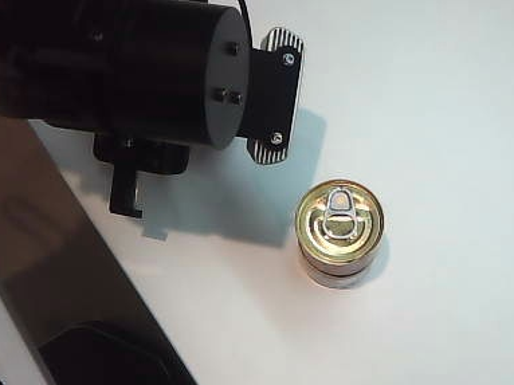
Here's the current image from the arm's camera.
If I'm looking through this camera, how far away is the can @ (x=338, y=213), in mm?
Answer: 367 mm
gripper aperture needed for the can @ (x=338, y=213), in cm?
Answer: 5.1 cm
